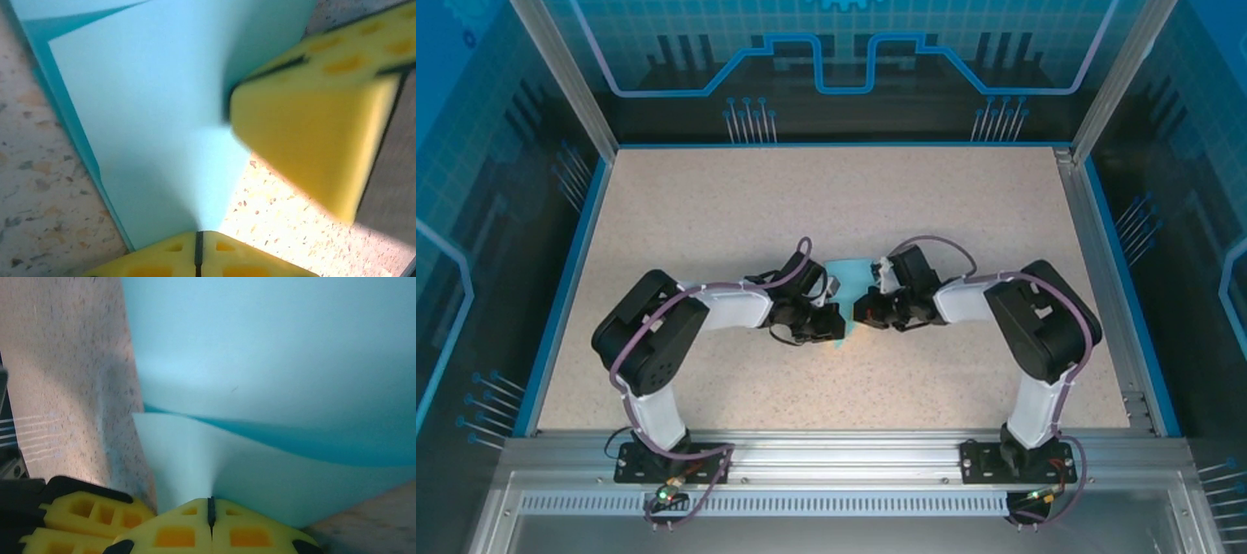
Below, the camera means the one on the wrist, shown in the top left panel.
Could you work out the full three-part move from my fingertips to the paper at (157, 110) (millimeters)? Answer: Left by 10 mm, up by 47 mm, back by 0 mm.
